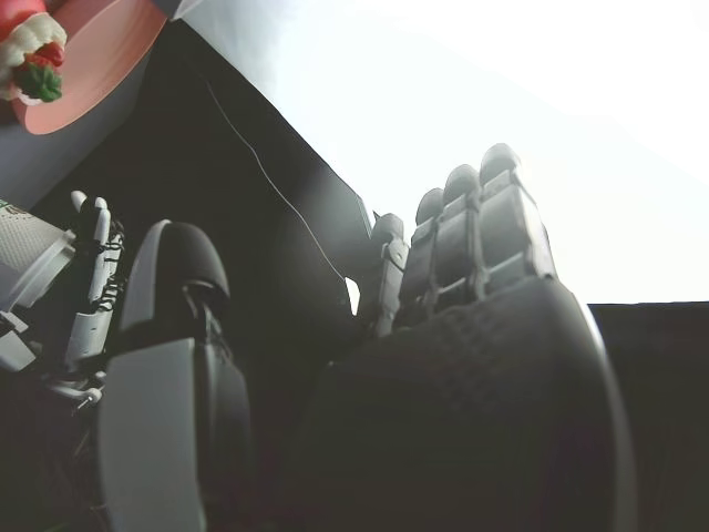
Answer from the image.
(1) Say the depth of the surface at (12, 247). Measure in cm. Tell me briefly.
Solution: Around 31.0 cm.
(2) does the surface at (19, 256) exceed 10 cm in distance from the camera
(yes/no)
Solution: Yes
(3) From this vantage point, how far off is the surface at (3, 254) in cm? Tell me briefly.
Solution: Roughly 30.5 cm from the viewpoint.
